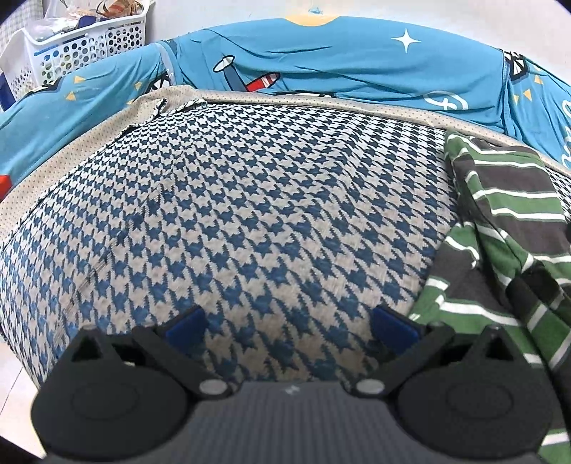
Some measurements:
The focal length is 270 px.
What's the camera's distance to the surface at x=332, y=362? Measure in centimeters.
13.2 centimeters.
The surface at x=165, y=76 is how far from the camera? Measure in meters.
0.453 meters.
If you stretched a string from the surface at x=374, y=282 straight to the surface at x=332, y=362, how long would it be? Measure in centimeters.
6.1 centimeters.
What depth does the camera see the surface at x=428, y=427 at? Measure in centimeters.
4.2 centimeters.
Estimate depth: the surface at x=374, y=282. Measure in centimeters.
16.8 centimeters.
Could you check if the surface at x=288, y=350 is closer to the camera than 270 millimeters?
Yes.
